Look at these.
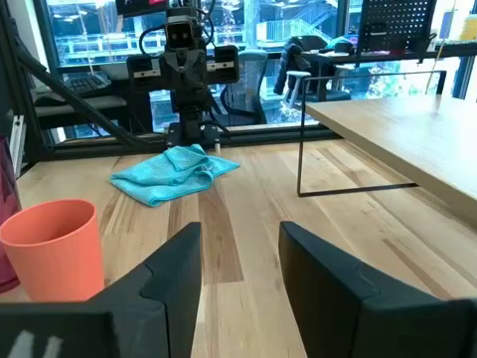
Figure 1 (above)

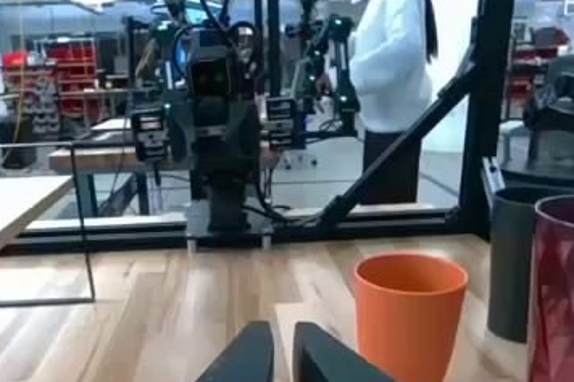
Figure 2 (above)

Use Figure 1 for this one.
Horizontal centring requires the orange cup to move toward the right.
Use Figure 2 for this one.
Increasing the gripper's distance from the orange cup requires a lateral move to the left.
